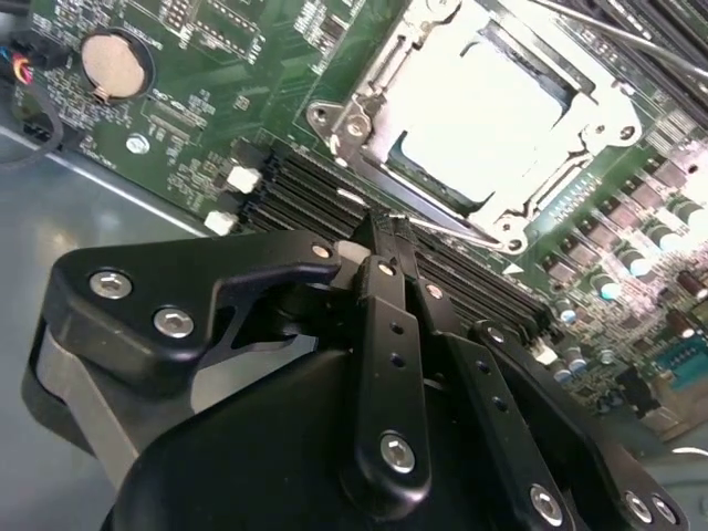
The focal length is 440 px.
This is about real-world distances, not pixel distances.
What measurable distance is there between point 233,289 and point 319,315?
0.03 metres

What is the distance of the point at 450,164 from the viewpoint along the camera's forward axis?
155mm

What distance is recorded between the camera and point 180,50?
0.476 ft

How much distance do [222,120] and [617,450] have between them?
0.497ft

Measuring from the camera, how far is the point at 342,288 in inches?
4.37

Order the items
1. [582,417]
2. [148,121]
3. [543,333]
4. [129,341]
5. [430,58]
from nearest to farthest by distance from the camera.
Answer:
1. [129,341]
2. [582,417]
3. [430,58]
4. [148,121]
5. [543,333]

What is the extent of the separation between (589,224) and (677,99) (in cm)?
5.0

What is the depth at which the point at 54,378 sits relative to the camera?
0.07 meters

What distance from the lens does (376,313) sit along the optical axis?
94mm

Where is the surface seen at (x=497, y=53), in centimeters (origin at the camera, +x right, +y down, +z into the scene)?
(4.5, -6.5, 13.5)

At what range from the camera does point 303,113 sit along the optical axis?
15.5 centimetres

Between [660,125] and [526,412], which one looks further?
[660,125]

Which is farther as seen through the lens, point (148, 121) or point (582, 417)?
point (148, 121)

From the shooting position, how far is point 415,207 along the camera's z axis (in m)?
0.17

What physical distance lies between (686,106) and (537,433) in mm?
127

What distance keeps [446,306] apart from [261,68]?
3.93 inches

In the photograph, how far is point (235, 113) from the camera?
0.16 metres

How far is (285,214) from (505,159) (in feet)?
0.28

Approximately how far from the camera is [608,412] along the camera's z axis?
0.746ft

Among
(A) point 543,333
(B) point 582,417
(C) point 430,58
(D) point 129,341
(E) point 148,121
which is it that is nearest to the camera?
(D) point 129,341

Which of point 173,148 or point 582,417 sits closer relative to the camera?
point 582,417

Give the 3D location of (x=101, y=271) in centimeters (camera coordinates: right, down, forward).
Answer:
(-4.1, 0.1, 7.2)

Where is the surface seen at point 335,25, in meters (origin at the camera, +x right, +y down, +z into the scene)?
(-0.005, -0.076, 0.140)
